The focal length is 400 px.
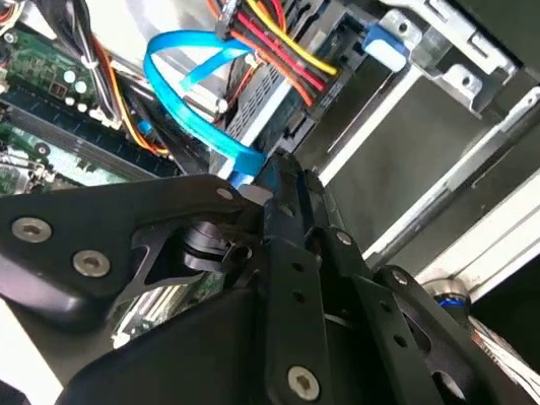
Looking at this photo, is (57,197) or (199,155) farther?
(199,155)

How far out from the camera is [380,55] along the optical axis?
0.491 feet

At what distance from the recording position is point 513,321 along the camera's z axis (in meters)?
0.524

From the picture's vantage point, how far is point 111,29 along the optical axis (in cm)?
28.7

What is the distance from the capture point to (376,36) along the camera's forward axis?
5.85 inches

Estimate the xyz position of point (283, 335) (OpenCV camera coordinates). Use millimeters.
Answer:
(2, 23, 70)

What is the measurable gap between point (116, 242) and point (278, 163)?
0.262 feet

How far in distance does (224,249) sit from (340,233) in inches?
1.55

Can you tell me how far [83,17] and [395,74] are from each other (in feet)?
0.547

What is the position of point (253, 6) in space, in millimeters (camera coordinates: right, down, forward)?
(-6, -72, 149)

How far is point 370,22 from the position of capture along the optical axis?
0.488 ft

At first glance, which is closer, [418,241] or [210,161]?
[418,241]

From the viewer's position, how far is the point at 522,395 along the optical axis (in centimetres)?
9.0

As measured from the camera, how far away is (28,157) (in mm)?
317

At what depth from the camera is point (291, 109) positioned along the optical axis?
0.176 metres

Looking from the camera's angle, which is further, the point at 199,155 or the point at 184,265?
the point at 199,155

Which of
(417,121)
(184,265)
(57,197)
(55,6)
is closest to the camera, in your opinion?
(57,197)

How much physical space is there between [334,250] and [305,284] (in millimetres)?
33

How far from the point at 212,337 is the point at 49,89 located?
10.91 inches

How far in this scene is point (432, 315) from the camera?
4.20 inches

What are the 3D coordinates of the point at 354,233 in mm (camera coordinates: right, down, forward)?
(53, 20, 256)

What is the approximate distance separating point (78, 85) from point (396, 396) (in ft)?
0.947

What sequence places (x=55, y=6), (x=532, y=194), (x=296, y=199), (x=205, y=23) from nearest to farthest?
(x=296, y=199), (x=55, y=6), (x=205, y=23), (x=532, y=194)
